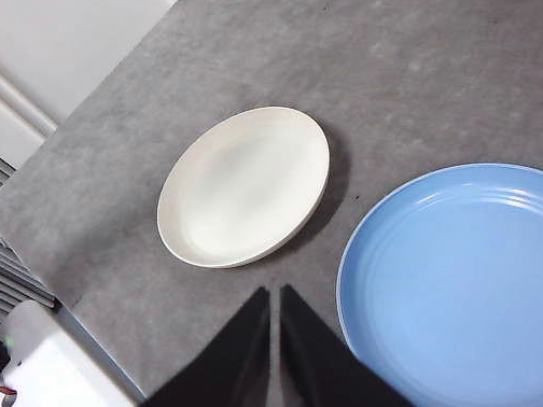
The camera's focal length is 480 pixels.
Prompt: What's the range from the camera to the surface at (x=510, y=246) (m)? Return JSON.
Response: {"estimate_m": 0.364}

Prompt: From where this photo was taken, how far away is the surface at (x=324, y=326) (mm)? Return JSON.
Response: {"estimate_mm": 97}

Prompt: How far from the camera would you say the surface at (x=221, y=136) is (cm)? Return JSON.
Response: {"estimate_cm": 56.6}

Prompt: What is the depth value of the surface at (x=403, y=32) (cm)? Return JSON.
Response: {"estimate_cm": 54.7}

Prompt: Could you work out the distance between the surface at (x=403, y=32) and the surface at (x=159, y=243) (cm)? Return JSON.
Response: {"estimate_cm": 36.3}

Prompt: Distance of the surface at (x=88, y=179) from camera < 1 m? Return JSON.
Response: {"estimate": true}

